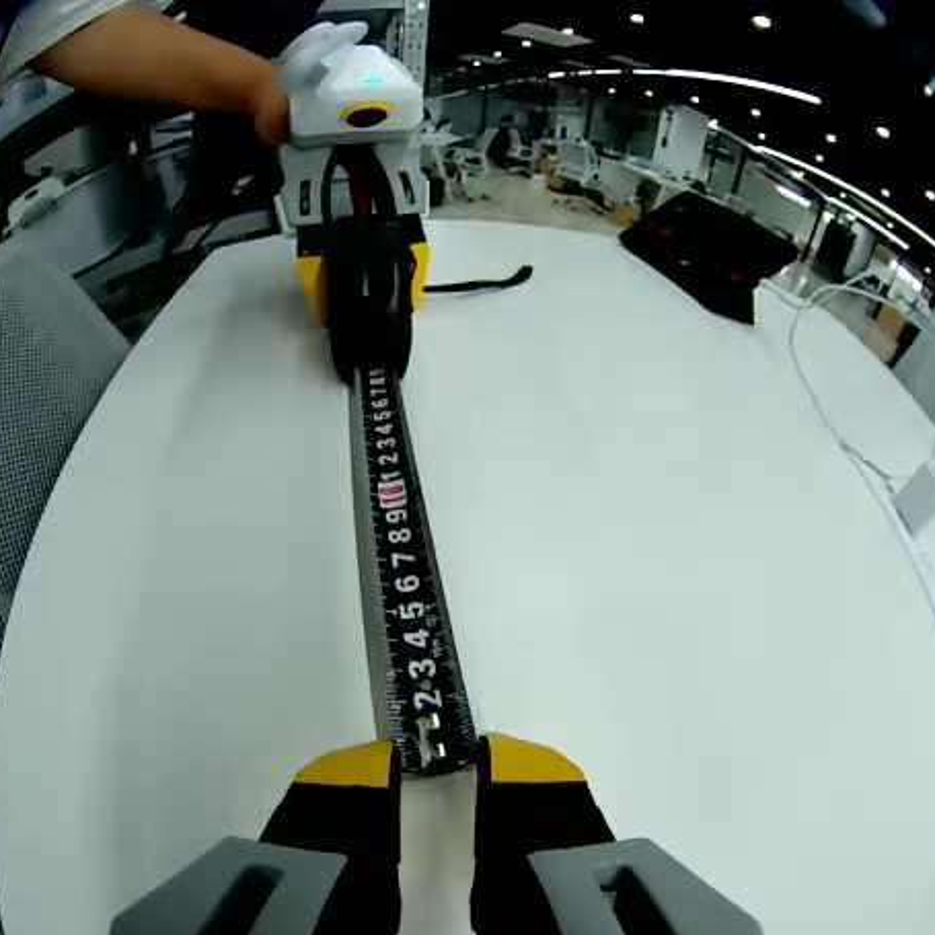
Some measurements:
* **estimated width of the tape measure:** 2.8 centimetres
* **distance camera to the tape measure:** 14.4 centimetres
